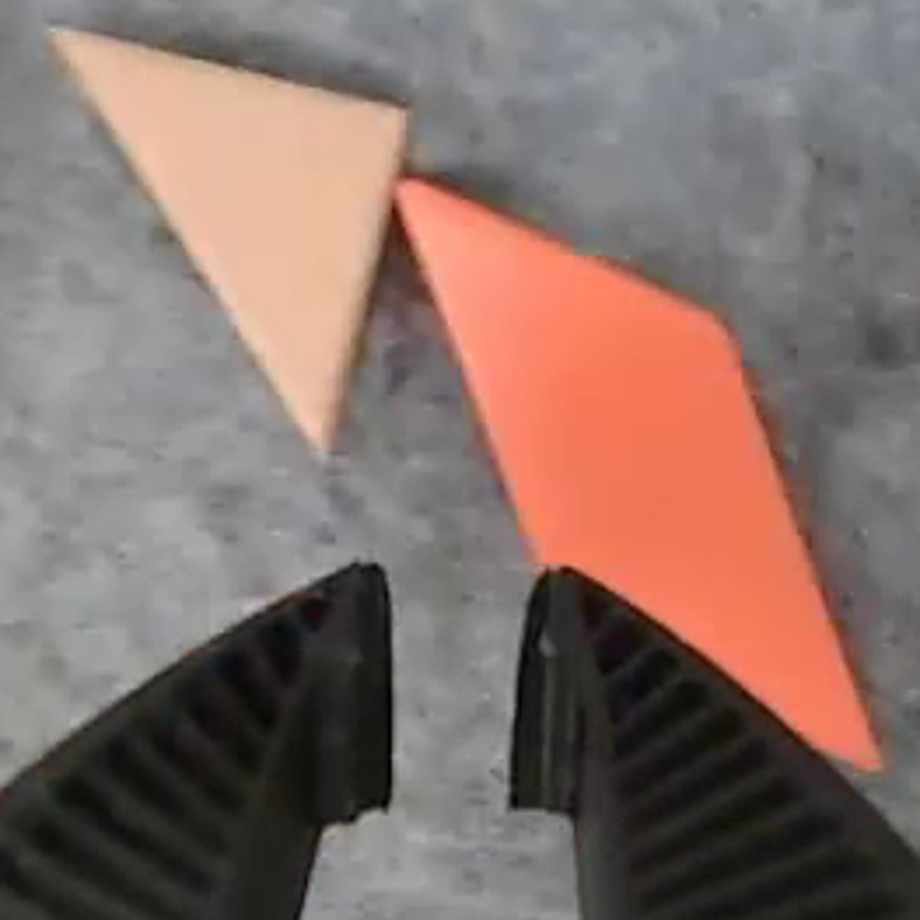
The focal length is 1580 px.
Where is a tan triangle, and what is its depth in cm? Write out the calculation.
Position in the image: (260, 197)
Edge pixels: (185, 246), (397, 109)
Apparent span = sqrt((397 - 185)**2 + (246 - 109)**2) = 252 px
True span ~ 2.4 cm
Distance = focal length * true span / apparent span = 1580 * 2.4 / 252 = 15.0 cm
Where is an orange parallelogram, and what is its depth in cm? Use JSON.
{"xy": [638, 453], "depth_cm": 16.0}
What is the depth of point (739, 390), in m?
0.160
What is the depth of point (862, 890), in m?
0.093
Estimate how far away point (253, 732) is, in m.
0.110
